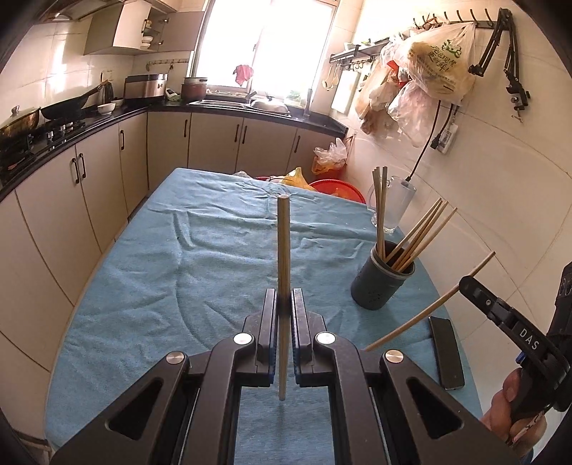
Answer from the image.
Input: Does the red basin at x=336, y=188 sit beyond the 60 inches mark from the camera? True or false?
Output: false
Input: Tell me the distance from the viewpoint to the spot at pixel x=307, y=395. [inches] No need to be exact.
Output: 9 inches from the camera.
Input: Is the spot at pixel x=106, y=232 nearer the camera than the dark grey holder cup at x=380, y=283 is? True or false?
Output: false
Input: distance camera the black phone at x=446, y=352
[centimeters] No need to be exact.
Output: About 29 centimeters from the camera.
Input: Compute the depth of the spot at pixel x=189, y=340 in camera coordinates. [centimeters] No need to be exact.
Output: The spot at pixel x=189, y=340 sits about 24 centimeters away.
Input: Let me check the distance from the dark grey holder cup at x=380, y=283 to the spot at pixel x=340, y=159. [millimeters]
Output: Close to 1103 millimeters.
